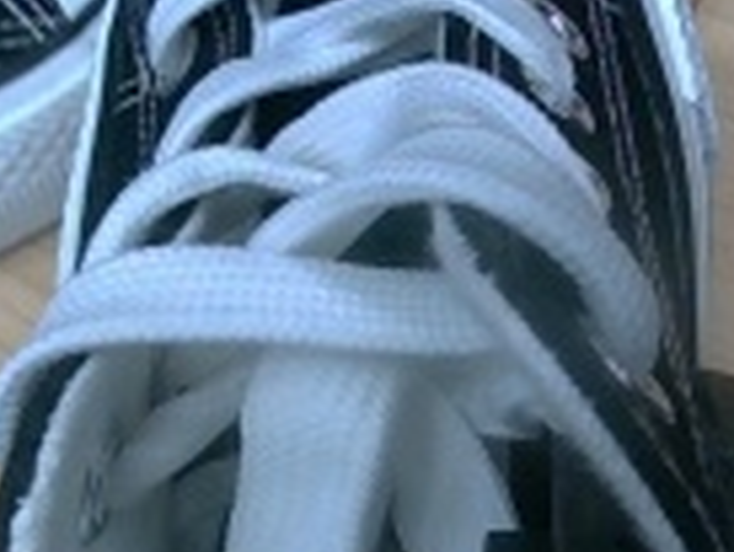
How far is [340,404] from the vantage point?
0.320 feet

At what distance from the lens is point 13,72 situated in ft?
0.712

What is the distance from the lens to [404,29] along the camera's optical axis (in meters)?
0.132

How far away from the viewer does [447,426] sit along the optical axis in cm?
10.2

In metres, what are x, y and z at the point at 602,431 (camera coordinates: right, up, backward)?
(0.017, -0.011, -0.083)

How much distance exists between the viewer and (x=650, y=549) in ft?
0.257

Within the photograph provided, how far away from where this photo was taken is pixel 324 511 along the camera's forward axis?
9.6cm

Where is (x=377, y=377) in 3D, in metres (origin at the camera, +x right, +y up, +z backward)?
(0.001, -0.009, -0.097)

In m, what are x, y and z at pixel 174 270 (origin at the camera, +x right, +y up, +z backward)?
(-0.014, 0.000, -0.095)

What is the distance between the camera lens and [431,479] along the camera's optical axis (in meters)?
0.104

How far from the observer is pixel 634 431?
0.271 ft

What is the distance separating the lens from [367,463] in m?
0.096
